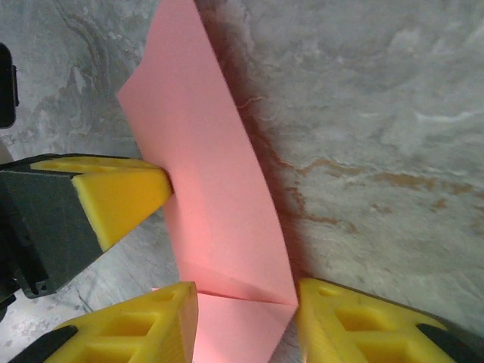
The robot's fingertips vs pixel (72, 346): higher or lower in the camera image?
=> Higher
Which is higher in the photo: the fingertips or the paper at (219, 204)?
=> The paper at (219, 204)
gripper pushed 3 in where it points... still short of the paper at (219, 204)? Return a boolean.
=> False
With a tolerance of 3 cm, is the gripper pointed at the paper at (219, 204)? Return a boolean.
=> True
